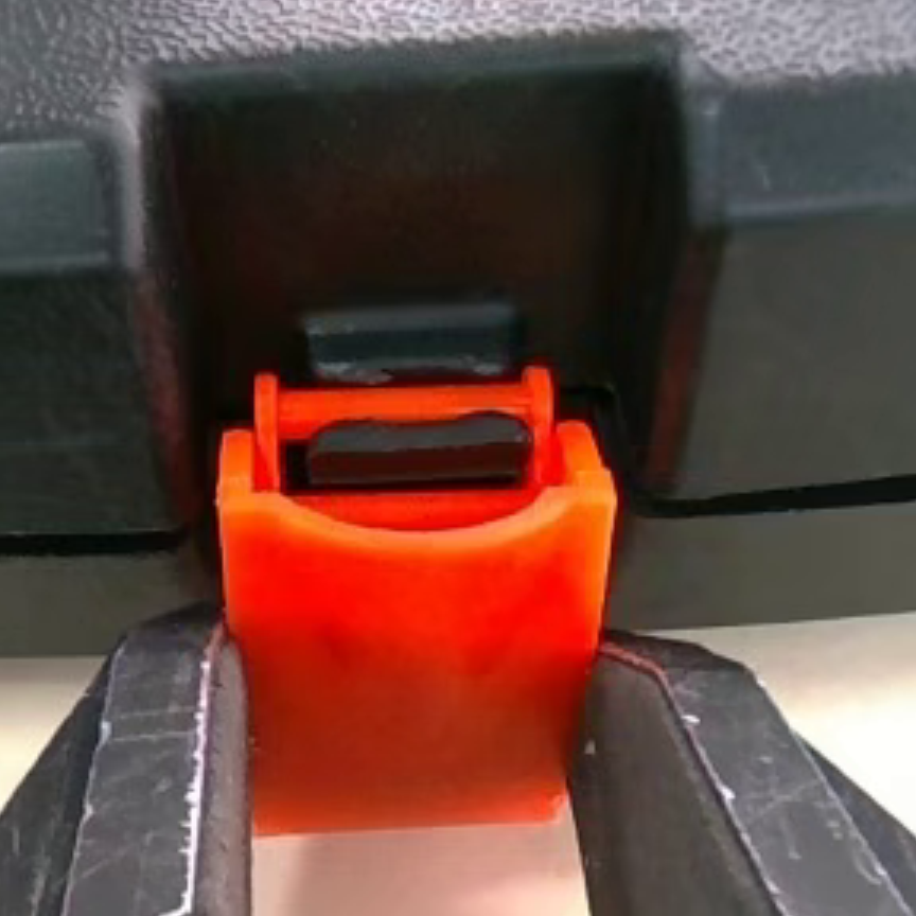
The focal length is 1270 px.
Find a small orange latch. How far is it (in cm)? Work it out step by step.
Location: (411, 624)
Endpoints: (227, 606), (602, 592)
Apparent size = √((602 − 227)² + (606 − 592)²) = 375 px
Real size ≈ 2.6 cm
Distance from the camera = focal length × real size ÷ apparent size = 1270 × 2.6 ÷ 375 = 8.8 cm
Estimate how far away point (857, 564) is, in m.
0.113
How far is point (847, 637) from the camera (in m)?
0.123
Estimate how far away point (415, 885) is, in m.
0.112
